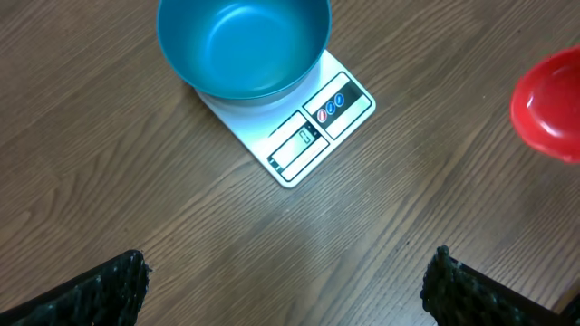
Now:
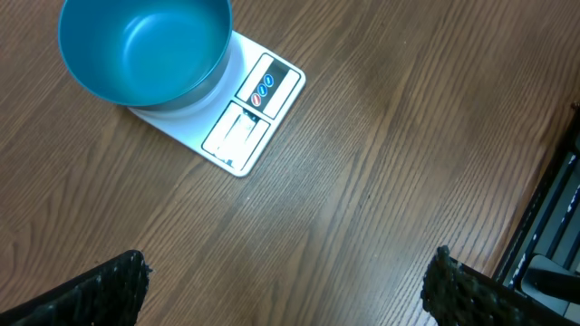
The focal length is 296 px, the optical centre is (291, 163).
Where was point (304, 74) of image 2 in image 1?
[375, 103]
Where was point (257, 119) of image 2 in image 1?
[318, 135]
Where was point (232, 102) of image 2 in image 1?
[298, 112]
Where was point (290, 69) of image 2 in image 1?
[363, 94]
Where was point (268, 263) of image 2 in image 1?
[291, 281]
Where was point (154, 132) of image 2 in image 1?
[213, 119]
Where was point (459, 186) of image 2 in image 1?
[504, 258]
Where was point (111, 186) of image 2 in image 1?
[158, 161]
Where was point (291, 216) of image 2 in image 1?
[325, 240]
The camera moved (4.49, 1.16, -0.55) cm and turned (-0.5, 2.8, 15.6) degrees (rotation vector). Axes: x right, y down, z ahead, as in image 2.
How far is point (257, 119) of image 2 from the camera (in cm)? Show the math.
Same point in image 1: (318, 135)
Lens distortion: small
With the camera's turn undone = (318, 135) rotated by (0.5, -2.8, -15.6) degrees = (295, 128)
Parallax in x = 295 − 257 = 38 px
Pixels from centre = 295 − 291 = 4 px
Depth = (focal length × move right − pixels from centre × move ahead) / parallax = (296 × 4.49 − 4 × (-0.55)) / 38 = (1329.04 − (-2.2)) / 38 = 1331.24 / 38 = 35.0 cm
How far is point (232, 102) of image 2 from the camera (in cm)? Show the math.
Same point in image 1: (298, 112)
Lens distortion: small
With the camera's turn undone = (298, 112) rotated by (0.5, -2.8, -15.6) degrees = (269, 111)
Parallax in x = 269 − 232 = 37 px
Pixels from centre = 269 − 291 = -22 px
Depth = (focal length × move right − pixels from centre × move ahead) / parallax = (296 × 4.49 − (-22) × (-0.55)) / 37 = (1329.04 − 12.1) / 37 = 1316.94 / 37 = 35.6 cm
